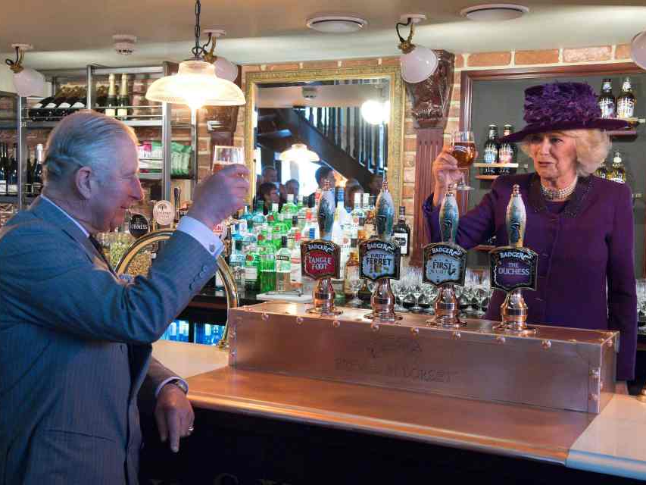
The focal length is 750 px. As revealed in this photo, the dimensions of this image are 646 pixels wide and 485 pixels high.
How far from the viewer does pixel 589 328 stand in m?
2.42

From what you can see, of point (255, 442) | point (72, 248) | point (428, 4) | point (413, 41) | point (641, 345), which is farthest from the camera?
point (413, 41)

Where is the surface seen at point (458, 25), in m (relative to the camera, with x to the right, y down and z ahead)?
(0.78, -1.24, 4.31)

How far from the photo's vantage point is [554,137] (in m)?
2.43

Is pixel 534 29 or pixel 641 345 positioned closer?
pixel 641 345

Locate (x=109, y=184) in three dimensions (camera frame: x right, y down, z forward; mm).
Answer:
(-406, -110, 1429)

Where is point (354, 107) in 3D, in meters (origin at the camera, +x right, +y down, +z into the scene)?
(0.25, -1.05, 5.82)

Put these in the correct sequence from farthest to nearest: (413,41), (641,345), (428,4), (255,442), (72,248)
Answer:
(413,41) > (428,4) > (641,345) > (255,442) > (72,248)

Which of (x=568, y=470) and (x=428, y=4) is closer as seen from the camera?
(x=568, y=470)

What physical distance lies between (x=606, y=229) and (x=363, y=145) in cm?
348

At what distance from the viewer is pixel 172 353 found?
2337 millimetres

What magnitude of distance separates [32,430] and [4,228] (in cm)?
38

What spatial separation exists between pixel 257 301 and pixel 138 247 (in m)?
1.50

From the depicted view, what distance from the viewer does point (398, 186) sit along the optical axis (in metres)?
5.60

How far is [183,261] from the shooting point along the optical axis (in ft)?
4.43

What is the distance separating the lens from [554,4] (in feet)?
12.2

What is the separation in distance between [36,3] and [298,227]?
1.84 metres

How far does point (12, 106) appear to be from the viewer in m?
6.91

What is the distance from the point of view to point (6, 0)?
3.92 meters

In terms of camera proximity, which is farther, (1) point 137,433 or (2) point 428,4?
(2) point 428,4

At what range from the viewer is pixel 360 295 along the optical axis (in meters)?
3.86

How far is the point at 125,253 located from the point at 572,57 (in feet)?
12.4

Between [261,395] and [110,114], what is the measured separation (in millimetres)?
4626
